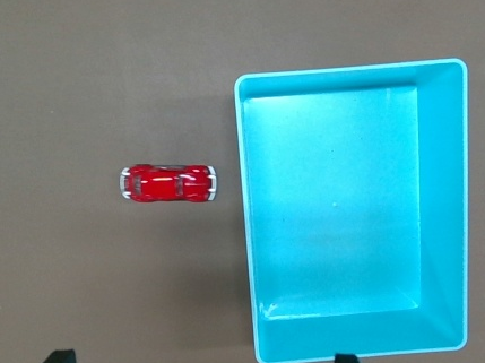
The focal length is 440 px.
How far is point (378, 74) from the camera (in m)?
0.48
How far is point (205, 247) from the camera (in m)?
0.57
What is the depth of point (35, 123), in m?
0.55
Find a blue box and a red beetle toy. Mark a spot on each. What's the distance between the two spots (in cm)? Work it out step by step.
Blue box: at (444, 204), depth ≈ 50.3 cm
Red beetle toy: at (167, 183), depth ≈ 50.3 cm
Offset across the image ≈ 32.0 cm
Depth offset = 50.3 − 50.3 = 0.0 cm
Distance = √(offset across the image² + depth offset²) = √(32.0² + 0.0²) = 32.0 cm
